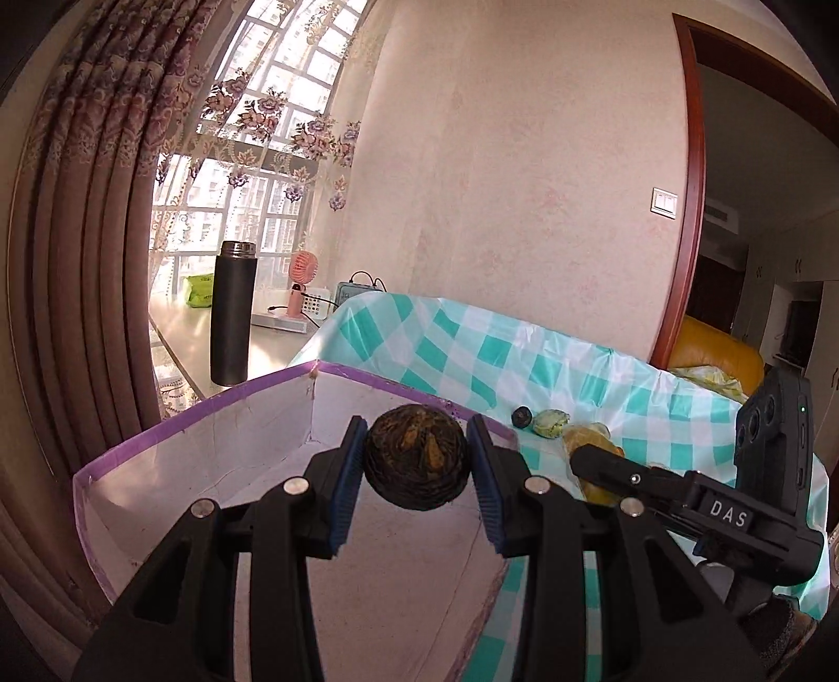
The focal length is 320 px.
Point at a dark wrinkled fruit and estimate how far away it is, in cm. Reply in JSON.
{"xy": [416, 457], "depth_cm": 9.6}
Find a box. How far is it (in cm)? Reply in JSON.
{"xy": [221, 462], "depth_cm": 25.8}
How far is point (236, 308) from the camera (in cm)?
41.3
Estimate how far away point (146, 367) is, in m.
0.550
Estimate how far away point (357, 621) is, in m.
0.185
